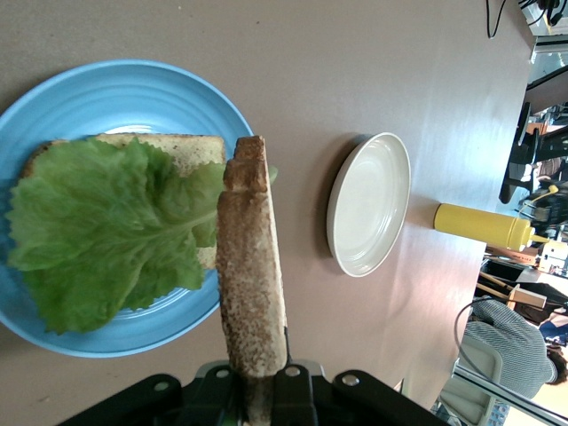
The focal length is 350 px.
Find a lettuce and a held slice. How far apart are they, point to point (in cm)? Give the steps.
Lettuce: pixel (98, 230), depth ≈ 20.0 cm
Held slice: pixel (252, 284), depth ≈ 10.6 cm
Offset in the image plane ≈ 10.0 cm
Depth offset = 20.0 − 10.6 = 9.4 cm
Total distance = √(offset in the image plane² + depth offset²) = √(10.0² + 9.4²) = 13.7 cm
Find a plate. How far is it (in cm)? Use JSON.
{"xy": [205, 98], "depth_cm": 24.9}
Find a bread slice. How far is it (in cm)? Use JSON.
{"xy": [169, 147], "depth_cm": 23.5}
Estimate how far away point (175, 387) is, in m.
0.11
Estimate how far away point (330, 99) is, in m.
0.39
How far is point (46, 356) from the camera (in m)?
0.23
